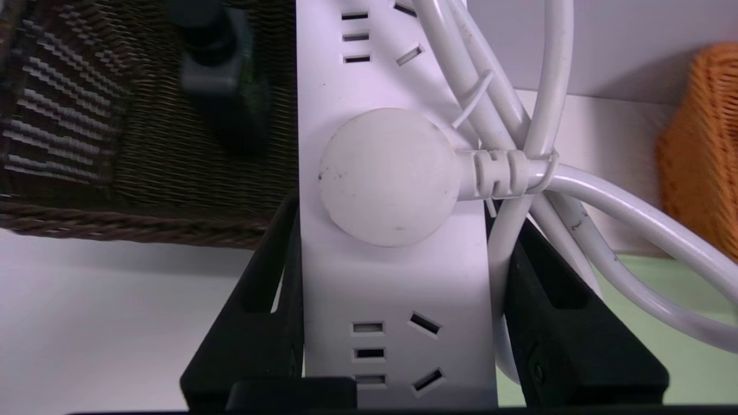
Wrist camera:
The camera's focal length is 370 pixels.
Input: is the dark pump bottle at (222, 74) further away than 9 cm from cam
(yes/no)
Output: Yes.
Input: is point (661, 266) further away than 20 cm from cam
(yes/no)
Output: Yes.
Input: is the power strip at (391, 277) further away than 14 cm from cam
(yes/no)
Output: No.
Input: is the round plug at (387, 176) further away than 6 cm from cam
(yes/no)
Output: Yes.
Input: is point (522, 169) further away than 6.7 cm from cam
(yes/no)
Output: Yes.
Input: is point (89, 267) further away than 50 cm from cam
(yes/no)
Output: No.
